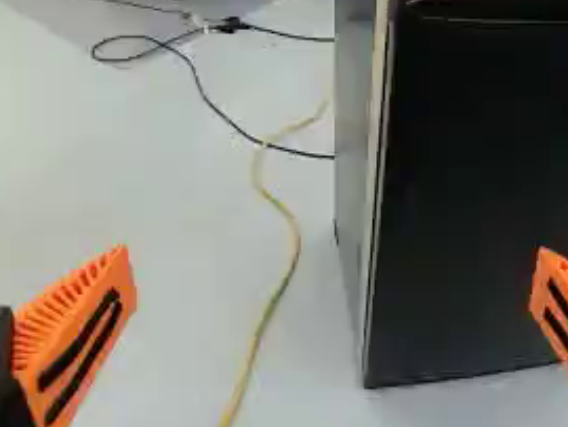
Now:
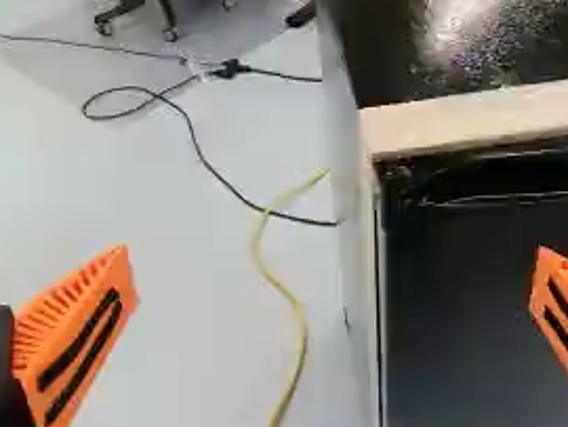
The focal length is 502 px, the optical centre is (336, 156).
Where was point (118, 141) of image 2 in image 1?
[126, 82]
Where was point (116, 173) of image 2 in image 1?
[126, 107]
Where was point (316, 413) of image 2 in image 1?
[308, 296]
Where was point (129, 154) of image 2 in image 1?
[137, 92]
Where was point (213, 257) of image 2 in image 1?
[217, 178]
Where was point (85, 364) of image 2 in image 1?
on the gripper
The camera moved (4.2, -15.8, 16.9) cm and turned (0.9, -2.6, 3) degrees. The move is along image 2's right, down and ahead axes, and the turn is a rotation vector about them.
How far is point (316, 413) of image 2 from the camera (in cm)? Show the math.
In image 1: (308, 296)
Lens distortion: small
With the camera's turn undone = (308, 296) rotated by (-0.9, 2.6, -3) degrees = (338, 305)
Shift in y = 305 - 413 = -108 px
Pixels from centre = 305 - 156 = 149 px
Depth = (focal length * move down - pixels from centre * move ahead) / shift = (502 * (-15.8) - 149 * 16.9) / (-108) = (-7931.6 - 2518.1) / (-108) = -10449.7 / (-108) = 96.8 cm
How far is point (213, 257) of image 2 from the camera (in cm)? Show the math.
In image 1: (217, 178)
Lens distortion: small
With the camera's turn undone = (217, 178) rotated by (-0.9, 2.6, -3) degrees = (242, 191)
Shift in y = 191 - 257 = -66 px
Pixels from centre = 191 - 156 = 35 px
Depth = (focal length * move down - pixels from centre * move ahead) / shift = (502 * (-15.8) - 35 * 16.9) / (-66) = (-7931.6 - 591.5) / (-66) = -8523.1 / (-66) = 129.1 cm
